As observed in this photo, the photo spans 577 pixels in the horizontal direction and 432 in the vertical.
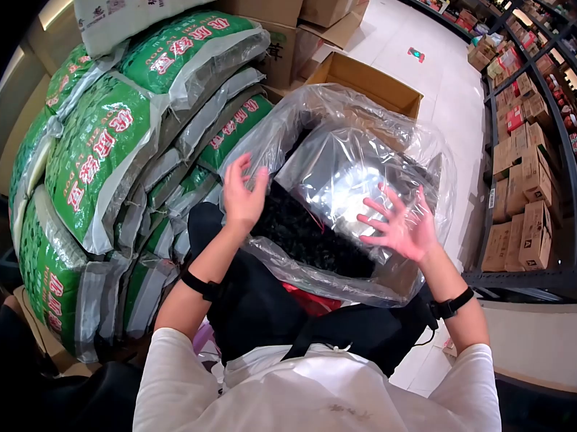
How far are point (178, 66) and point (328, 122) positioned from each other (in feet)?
1.387

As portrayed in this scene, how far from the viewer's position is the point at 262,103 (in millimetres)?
783

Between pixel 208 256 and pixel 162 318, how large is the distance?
0.465ft

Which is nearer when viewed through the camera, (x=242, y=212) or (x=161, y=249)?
(x=242, y=212)

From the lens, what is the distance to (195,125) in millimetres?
577

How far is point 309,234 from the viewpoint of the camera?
77.7 cm

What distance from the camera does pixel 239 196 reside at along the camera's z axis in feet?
1.220

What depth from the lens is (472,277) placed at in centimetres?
91.7

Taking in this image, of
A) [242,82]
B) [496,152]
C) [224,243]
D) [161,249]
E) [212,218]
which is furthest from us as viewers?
[496,152]

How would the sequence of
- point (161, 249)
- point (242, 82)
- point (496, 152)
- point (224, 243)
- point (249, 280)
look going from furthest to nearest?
point (496, 152), point (161, 249), point (242, 82), point (249, 280), point (224, 243)

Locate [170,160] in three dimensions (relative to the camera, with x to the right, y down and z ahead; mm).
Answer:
(-342, -157, 560)

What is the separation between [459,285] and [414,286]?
156 millimetres

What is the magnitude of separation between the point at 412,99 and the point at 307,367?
0.944 metres

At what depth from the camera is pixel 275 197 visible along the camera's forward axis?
0.763 metres

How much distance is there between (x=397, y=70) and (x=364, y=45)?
34.5 centimetres

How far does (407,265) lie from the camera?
0.506m

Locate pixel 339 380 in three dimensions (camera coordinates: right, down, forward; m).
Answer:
(0.073, 0.266, 0.279)

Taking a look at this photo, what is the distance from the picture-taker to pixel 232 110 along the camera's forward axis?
69.6cm

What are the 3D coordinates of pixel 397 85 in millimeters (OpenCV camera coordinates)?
(418, -524, 692)

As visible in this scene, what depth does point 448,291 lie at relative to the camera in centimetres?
30.6

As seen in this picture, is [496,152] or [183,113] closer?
[183,113]

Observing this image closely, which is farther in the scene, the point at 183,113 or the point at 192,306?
the point at 183,113

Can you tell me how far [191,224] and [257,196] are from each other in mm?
251
